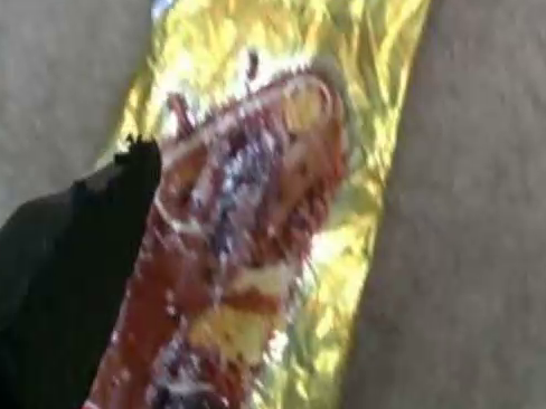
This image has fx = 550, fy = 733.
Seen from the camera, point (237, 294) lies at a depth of 12.9 centimeters.
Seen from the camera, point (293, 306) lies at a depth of 12.7 centimeters.
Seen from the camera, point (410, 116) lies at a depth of 14.5 centimeters.
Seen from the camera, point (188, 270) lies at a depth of 13.2 centimeters.
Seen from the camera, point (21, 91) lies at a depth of 15.1 centimeters.
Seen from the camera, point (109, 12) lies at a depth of 15.4 centimeters.
